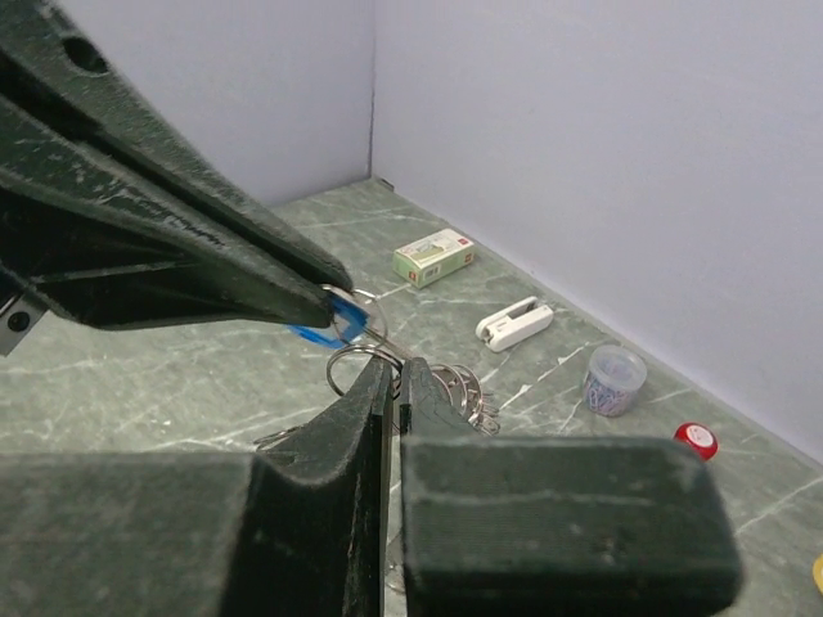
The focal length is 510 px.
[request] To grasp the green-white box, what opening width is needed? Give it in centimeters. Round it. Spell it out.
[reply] Six centimetres
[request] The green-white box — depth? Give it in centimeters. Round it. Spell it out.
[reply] Sixty-nine centimetres
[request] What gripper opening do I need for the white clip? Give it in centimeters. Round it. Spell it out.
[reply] Four centimetres
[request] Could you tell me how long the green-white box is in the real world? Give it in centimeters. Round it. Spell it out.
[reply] Twelve centimetres
